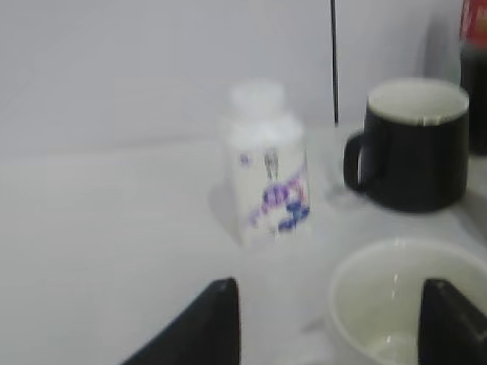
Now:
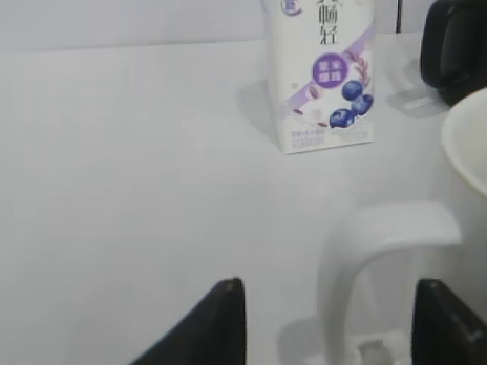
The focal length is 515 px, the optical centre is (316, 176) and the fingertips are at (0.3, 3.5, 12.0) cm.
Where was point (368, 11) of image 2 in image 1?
[300, 155]
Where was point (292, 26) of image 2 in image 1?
[246, 172]
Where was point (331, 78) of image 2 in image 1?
[276, 199]
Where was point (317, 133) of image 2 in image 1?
[269, 235]
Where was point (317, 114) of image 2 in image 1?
[268, 225]
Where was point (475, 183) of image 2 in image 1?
[339, 327]
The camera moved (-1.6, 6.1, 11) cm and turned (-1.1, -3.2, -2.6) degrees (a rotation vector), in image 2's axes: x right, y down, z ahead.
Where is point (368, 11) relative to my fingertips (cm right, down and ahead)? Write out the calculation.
Match in image 1: (300, 155)
Lens distortion: small
Without the rotation = (300, 155) rotated by (1.1, 3.2, 2.6) degrees = (330, 145)
Shift in y = 145 - 11 = 134 px
Pixels from centre = 145 - 176 = -31 px
Depth = (focal length * move down - pixels from centre * move ahead) / shift = (515 * 6.1 - (-31) * 11) / 134 = (3141.5 - (-341)) / 134 = 3482.5 / 134 = 26.0 cm
Right of the camera = (x - centre x) * depth / focal length = (368 - 316) * 26.0 / 515 = 2.6 cm
Down from the camera = (y - centre y) * depth / focal length = (11 - 176) * 26.0 / 515 = -8.3 cm
Offset = (right, down, depth) - fingertips = (2.6, -8.3, 26.0) - (0.3, 3.5, 12.0) = (2.3, -11.8, 14.0) cm
Between the fingers? no
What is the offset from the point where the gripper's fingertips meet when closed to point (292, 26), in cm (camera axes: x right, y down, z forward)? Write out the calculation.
Match in image 1: (246, 172)
Lens distortion: small
Without the rotation = (246, 172) rotated by (1.1, 3.2, 2.6) degrees = (276, 160)
Shift in y = 160 - 26 = 134 px
Pixels from centre = 160 - 176 = -16 px
Depth = (focal length * move down - pixels from centre * move ahead) / shift = (515 * 6.1 - (-16) * 11) / 134 = (3141.5 - (-176)) / 134 = 3317.5 / 134 = 24.8 cm
Right of the camera = (x - centre x) * depth / focal length = (292 - 316) * 24.8 / 515 = -1.2 cm
Down from the camera = (y - centre y) * depth / focal length = (26 - 176) * 24.8 / 515 = -7.2 cm
Offset = (right, down, depth) - fingertips = (-1.2, -7.2, 24.8) - (0.3, 3.5, 12.0) = (-1.5, -10.7, 12.8) cm
Between the fingers? no
